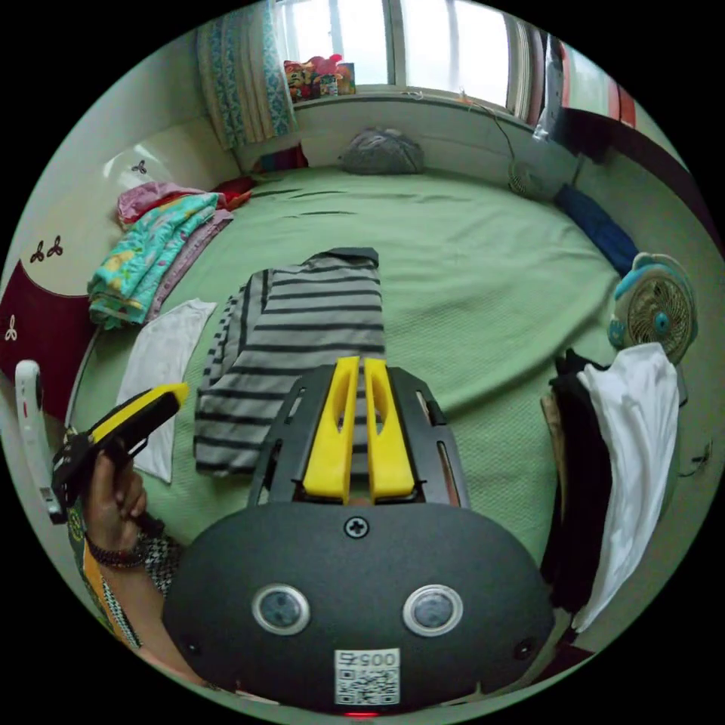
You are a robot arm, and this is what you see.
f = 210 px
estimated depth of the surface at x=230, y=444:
24.8 centimeters
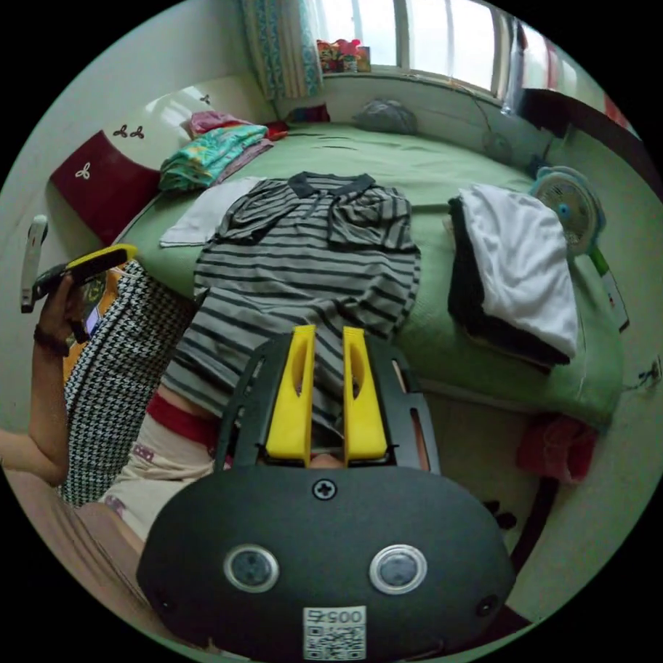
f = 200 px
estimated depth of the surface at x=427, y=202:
46.8 centimeters
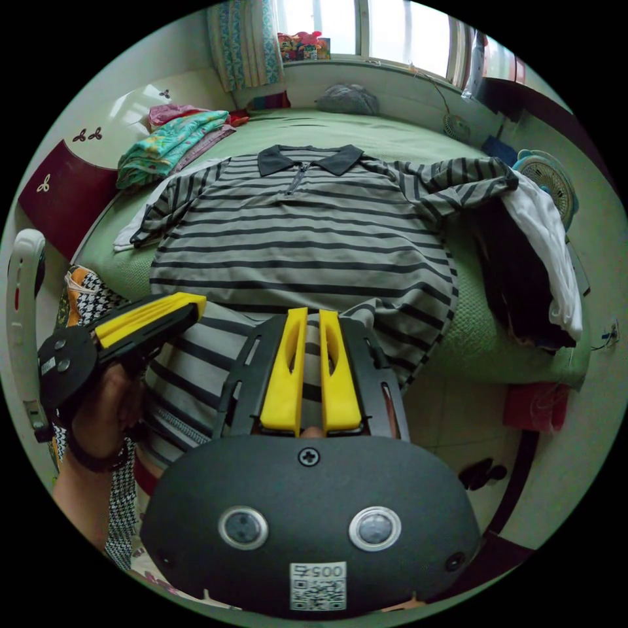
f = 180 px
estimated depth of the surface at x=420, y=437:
55.0 centimeters
